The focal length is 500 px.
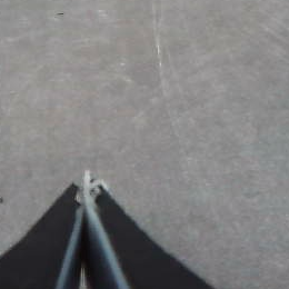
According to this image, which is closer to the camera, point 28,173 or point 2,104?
point 28,173

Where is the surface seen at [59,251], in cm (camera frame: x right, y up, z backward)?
(-1.5, -1.9, -9.2)

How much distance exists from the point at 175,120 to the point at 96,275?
0.246m

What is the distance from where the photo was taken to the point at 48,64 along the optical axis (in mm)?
402

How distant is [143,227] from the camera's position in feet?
0.906

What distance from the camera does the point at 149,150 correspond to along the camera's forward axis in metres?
0.325

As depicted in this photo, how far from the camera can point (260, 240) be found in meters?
0.276

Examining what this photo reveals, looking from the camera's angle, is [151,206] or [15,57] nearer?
[151,206]

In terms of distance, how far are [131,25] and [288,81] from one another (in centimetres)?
15.2

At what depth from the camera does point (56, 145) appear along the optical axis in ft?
1.061

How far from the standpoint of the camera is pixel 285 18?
486mm

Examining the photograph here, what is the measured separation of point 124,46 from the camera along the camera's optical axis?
432mm

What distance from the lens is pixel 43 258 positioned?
9.0 centimetres

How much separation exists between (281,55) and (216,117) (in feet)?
0.370

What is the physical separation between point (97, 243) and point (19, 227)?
6.94 inches

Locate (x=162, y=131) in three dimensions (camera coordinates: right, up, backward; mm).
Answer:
(12, 9, -342)

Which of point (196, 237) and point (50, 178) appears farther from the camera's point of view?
point (50, 178)
